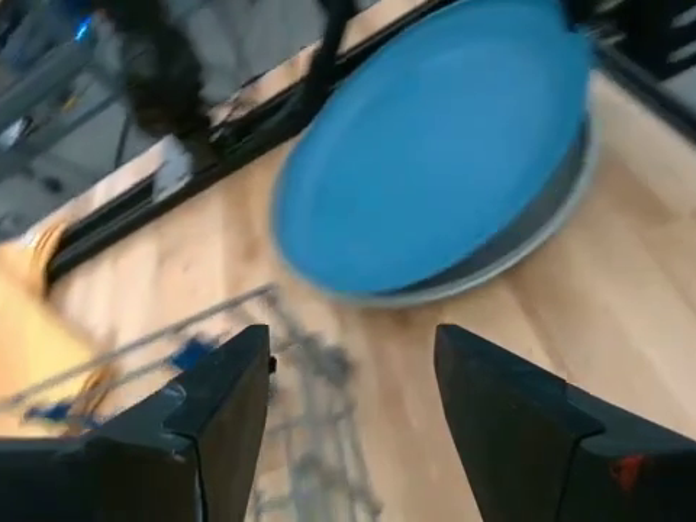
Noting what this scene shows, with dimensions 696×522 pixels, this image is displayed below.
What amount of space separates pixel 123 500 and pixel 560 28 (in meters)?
0.360

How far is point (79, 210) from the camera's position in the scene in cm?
67.6

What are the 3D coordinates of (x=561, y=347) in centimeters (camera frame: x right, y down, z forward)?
(12.2, 4.9, 27.6)

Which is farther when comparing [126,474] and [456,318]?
[456,318]

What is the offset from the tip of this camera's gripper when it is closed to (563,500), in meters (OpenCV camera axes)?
(0.026, 0.012, -0.046)

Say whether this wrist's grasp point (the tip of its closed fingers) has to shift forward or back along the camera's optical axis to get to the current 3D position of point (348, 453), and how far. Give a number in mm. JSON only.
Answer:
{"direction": "forward", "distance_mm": 185}

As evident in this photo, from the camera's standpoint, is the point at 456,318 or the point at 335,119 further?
the point at 335,119

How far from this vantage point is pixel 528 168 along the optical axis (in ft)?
0.975

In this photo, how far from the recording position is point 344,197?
401 millimetres

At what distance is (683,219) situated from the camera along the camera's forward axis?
0.943 ft

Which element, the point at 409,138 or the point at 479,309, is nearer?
the point at 479,309

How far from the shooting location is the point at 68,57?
1.929m

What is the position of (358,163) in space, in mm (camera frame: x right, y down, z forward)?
(9, -85, 411)

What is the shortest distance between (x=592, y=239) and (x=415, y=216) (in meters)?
0.113

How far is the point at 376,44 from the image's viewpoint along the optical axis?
526 millimetres

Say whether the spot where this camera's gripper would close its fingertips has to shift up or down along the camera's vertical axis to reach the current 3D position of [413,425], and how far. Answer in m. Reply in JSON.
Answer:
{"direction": "down", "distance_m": 0.080}

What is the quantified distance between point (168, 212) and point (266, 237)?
0.181m

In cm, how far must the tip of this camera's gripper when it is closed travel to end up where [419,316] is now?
22.5

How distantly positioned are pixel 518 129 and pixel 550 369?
0.507 ft

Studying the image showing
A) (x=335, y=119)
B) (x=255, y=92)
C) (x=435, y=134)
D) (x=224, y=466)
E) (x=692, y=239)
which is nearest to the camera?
(x=224, y=466)

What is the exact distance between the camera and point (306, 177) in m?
0.437

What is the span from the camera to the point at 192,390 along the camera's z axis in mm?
70

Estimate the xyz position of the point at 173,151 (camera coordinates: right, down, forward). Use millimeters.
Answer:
(-226, -141, 592)

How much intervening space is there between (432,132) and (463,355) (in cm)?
30.6

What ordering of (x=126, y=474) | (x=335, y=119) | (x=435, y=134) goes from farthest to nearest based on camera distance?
(x=335, y=119), (x=435, y=134), (x=126, y=474)

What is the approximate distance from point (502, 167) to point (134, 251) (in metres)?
0.436

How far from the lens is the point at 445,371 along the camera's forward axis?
0.104 meters
